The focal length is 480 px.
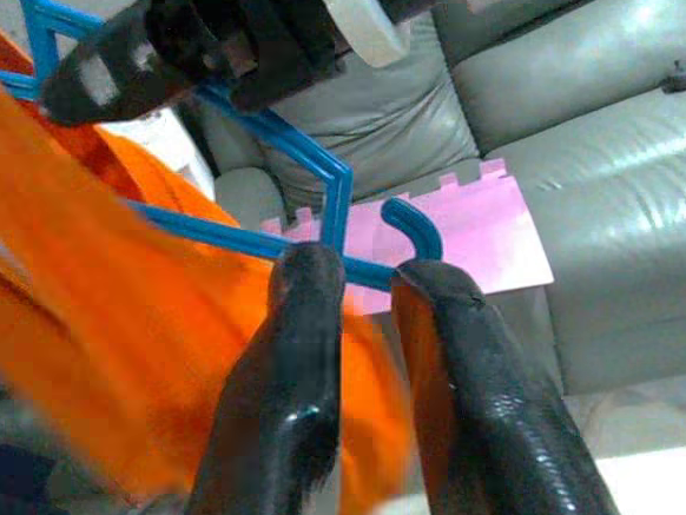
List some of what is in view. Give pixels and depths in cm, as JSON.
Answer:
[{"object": "grey sofa", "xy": [571, 178], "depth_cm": 83.0}]

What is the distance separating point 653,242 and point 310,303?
77.7 centimetres

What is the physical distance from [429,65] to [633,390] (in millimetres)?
750

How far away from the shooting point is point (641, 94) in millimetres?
931

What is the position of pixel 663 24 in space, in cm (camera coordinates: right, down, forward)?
(60.4, -44.1, 89.3)

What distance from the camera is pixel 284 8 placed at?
14.6cm

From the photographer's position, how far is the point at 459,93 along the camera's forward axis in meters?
1.021

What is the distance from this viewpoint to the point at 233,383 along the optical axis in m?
0.065

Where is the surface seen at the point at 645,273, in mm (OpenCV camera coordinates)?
(448, 25, 708)

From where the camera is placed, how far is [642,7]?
2.940ft

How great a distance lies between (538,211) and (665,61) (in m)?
0.426

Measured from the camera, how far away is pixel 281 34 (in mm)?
152

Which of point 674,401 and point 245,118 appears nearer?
point 245,118

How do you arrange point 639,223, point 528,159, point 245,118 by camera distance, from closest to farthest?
point 245,118
point 639,223
point 528,159

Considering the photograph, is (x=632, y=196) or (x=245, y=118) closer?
(x=245, y=118)

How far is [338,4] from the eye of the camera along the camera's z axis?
133 mm

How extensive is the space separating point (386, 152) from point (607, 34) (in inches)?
18.93

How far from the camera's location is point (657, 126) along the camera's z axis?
2.738 feet
